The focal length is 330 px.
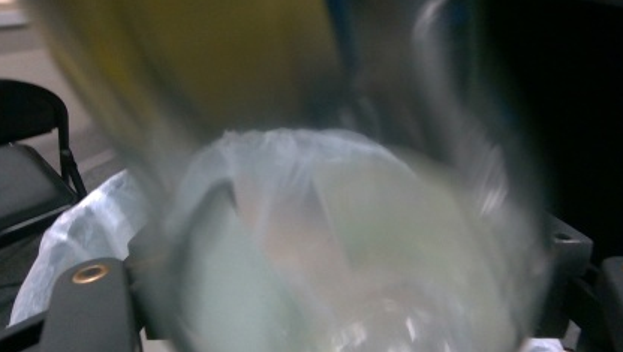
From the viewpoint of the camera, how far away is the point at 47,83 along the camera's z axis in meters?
1.238

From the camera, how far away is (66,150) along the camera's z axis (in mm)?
819

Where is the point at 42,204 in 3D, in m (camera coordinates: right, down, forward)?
(-0.670, 0.071, 0.795)

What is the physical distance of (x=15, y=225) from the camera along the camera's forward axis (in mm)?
747

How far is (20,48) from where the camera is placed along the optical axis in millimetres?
1118

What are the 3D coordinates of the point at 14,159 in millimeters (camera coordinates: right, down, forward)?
(-834, -46, 895)

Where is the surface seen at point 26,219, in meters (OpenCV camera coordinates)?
(-0.683, 0.104, 0.763)

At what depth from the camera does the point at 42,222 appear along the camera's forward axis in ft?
2.603

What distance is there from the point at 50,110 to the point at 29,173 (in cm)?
29.2

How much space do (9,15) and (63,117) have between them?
2.148 feet

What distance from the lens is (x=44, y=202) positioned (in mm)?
799

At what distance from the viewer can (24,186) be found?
0.823 m

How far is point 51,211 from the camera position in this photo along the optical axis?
2.637ft

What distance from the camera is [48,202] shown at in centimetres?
80.5
